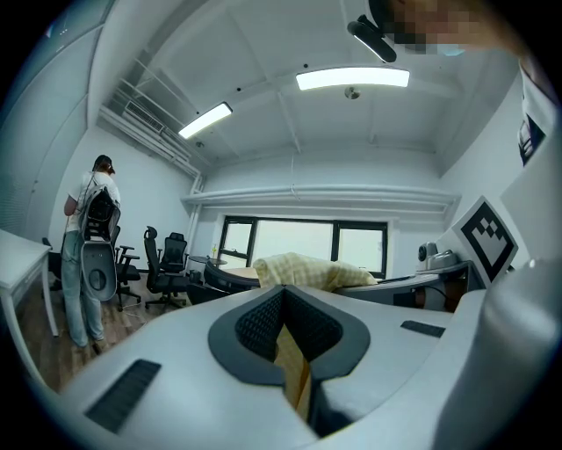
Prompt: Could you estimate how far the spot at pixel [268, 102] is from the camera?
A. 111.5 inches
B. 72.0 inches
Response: B.

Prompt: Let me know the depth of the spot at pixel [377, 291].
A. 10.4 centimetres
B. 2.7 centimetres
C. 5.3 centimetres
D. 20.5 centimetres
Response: A.

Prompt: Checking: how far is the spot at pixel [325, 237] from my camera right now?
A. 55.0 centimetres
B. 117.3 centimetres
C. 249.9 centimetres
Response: C.

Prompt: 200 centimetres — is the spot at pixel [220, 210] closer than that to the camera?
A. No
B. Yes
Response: A.

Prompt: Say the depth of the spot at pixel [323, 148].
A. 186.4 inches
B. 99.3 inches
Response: B.

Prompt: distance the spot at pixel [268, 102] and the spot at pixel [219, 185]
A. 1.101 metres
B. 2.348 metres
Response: B.

